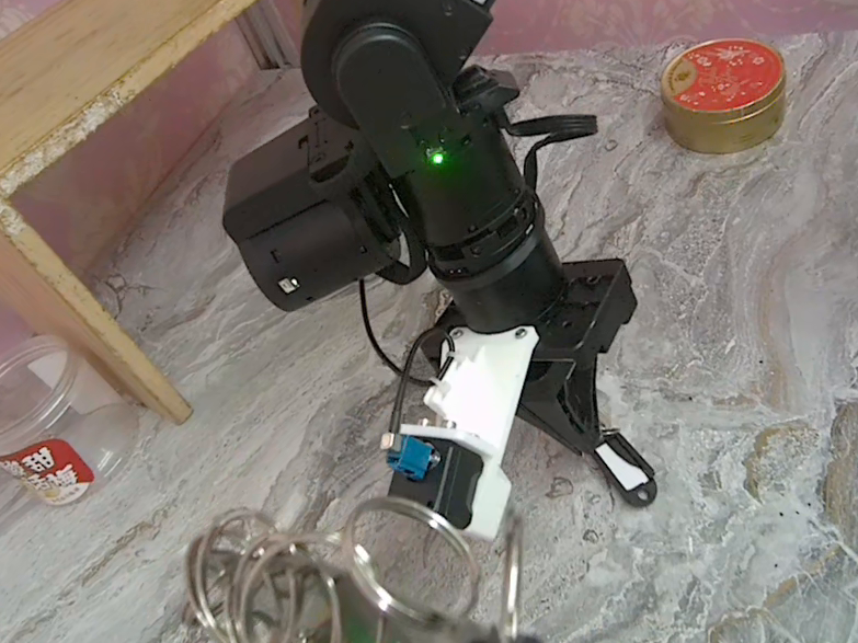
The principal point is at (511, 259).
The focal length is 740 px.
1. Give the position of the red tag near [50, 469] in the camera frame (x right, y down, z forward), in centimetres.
(-31.0, 13.7, 50.2)
